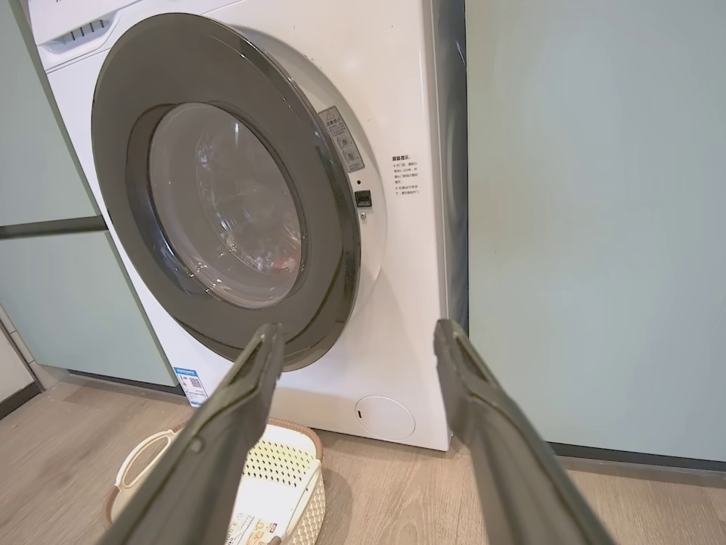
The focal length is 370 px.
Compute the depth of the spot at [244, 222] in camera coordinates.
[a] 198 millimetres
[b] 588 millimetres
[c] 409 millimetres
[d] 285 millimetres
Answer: [b] 588 millimetres
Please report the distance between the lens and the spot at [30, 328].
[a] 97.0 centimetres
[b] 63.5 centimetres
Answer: [a] 97.0 centimetres
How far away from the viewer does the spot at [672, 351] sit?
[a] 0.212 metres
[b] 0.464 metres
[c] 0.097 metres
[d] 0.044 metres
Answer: [b] 0.464 metres
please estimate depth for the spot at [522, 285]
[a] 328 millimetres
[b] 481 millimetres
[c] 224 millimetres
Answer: [b] 481 millimetres
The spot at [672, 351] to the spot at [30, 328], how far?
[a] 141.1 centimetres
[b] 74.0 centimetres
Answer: [a] 141.1 centimetres
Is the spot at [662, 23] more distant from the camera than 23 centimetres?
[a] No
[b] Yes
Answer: [b] Yes
